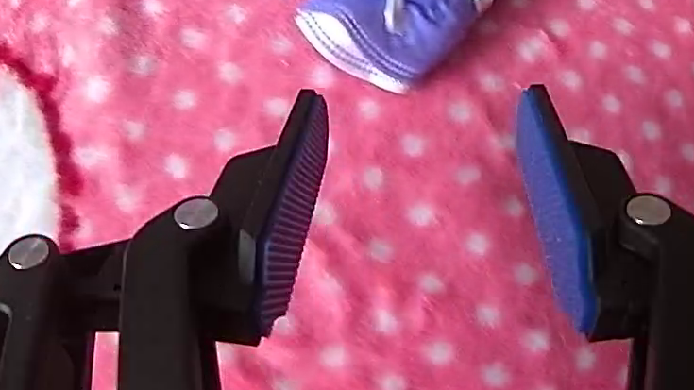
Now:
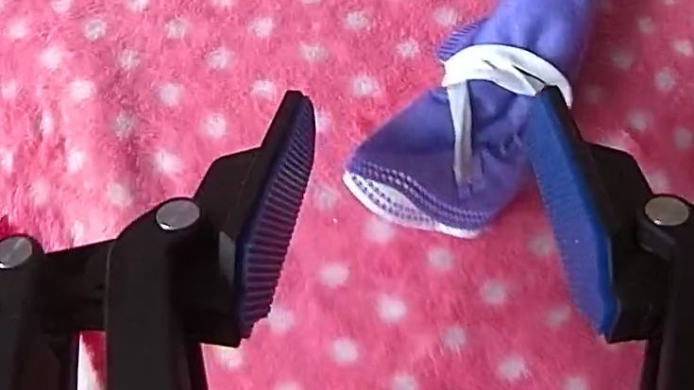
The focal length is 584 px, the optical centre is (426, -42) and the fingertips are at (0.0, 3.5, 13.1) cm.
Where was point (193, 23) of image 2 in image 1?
out of view
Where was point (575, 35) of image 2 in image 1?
out of view
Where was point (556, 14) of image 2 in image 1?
out of view
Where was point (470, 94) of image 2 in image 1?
out of view
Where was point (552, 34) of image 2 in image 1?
out of view
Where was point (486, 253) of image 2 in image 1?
[410, 111]
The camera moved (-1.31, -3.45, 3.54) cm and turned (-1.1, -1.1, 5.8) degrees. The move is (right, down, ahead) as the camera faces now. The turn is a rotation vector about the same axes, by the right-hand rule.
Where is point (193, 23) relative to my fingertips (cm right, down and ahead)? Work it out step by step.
In image 1: out of view, so can't triangulate
Estimated depth ≈ 16.5 cm
Right of the camera ≈ -7.0 cm
Down from the camera ≈ 1.9 cm
Offset = (right, down, depth) − fingertips = (-7.0, 1.9, 16.5) − (0.0, 3.5, 13.1) = (-7.0, -1.6, 3.4) cm
Would closing now pinch that exact spot? no
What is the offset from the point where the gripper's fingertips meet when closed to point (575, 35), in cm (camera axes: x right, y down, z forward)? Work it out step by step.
In image 1: out of view, so can't triangulate
Estimated depth ≈ 15.5 cm
Right of the camera ≈ 4.1 cm
Down from the camera ≈ 2.1 cm
Offset = (right, down, depth) − fingertips = (4.1, 2.1, 15.5) − (0.0, 3.5, 13.1) = (4.1, -1.4, 2.4) cm
Would closing now pinch that exact spot? no
